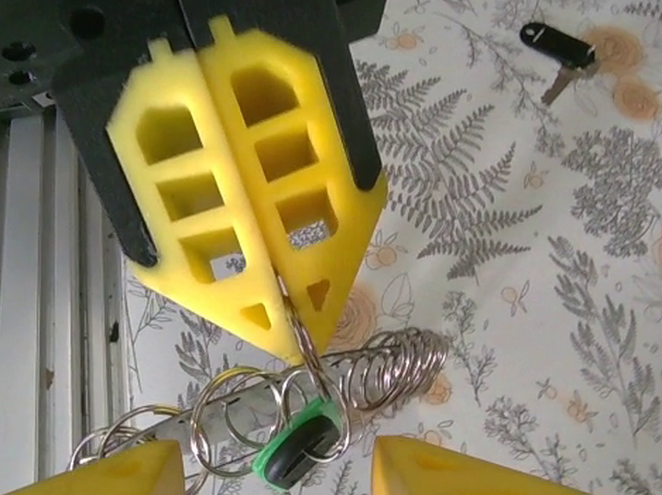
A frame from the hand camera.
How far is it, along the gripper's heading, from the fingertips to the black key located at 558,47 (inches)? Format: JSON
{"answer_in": 11.8}
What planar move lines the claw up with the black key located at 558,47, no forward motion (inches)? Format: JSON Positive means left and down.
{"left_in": -7.2, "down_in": -1.8}
